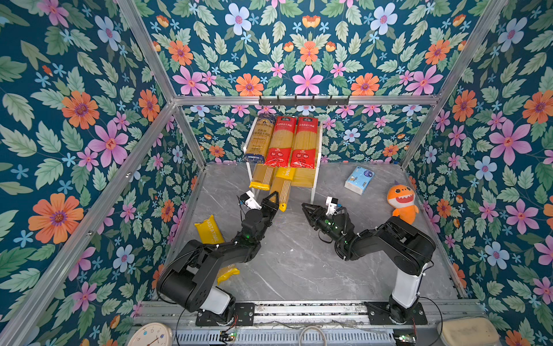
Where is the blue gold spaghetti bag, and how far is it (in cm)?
(260, 140), 81.8 cm
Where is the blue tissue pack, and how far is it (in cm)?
(359, 181), 107.7 cm
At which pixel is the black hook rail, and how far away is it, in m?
(278, 102), 0.934 m
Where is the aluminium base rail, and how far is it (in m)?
(270, 314), 0.770 m
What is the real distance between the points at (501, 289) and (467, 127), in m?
0.58
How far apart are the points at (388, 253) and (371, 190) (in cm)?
61.1
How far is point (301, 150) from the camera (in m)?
0.78
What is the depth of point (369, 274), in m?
0.85
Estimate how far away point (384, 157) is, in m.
1.24
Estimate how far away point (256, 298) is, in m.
0.80
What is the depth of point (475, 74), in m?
0.79
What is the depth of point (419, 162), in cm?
113.3
